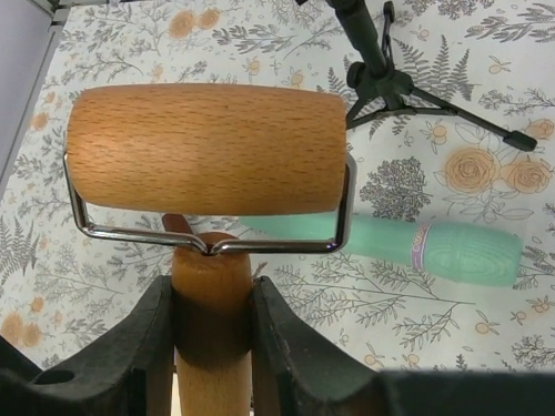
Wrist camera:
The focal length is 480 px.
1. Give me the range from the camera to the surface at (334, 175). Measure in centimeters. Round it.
Approximately 11 cm
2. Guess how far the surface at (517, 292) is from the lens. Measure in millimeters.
Approximately 377 mm
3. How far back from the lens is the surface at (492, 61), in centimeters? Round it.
Approximately 43 cm
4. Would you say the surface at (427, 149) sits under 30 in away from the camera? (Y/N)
Y
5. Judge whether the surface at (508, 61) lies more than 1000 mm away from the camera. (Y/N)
N
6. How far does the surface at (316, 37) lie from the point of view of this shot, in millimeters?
Approximately 515 mm
